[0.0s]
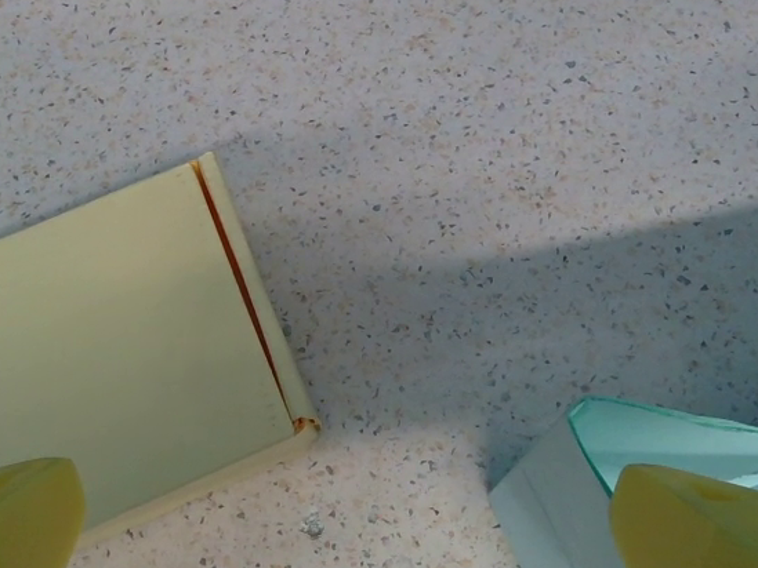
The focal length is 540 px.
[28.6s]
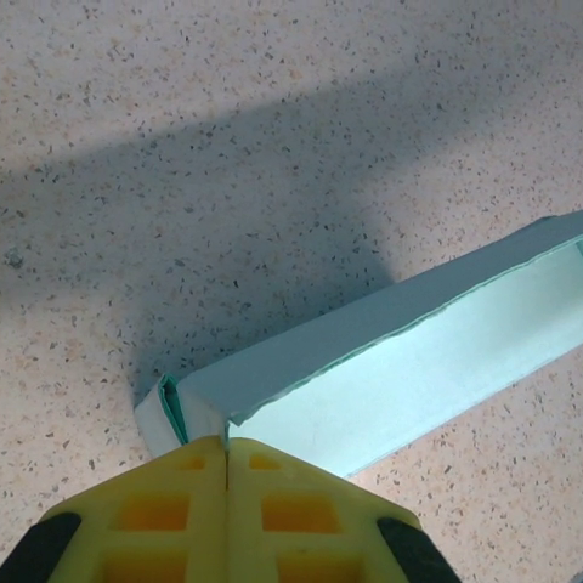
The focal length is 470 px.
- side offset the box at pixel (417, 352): Right: 5 cm.
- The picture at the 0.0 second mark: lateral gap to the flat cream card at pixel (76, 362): Left: 8 cm.
